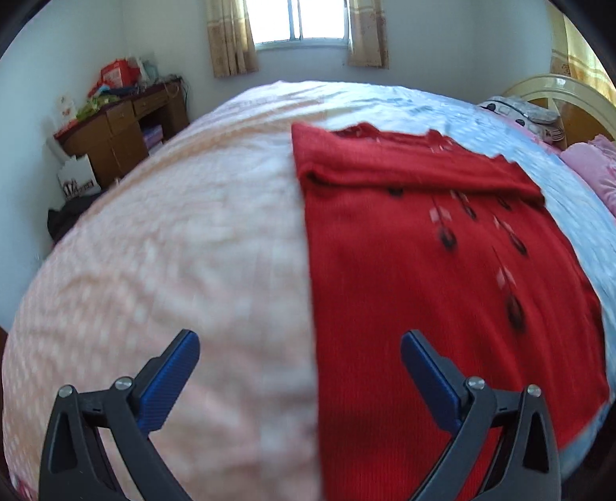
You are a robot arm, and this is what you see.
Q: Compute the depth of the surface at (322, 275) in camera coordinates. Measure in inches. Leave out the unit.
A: 7.0
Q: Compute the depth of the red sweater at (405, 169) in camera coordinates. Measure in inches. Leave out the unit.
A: 10.3
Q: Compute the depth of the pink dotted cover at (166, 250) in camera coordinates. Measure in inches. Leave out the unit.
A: 7.7
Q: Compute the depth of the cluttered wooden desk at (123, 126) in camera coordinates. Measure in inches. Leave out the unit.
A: 43.2
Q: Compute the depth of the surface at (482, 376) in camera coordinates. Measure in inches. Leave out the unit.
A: 4.4
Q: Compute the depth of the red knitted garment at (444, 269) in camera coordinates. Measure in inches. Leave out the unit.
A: 6.8
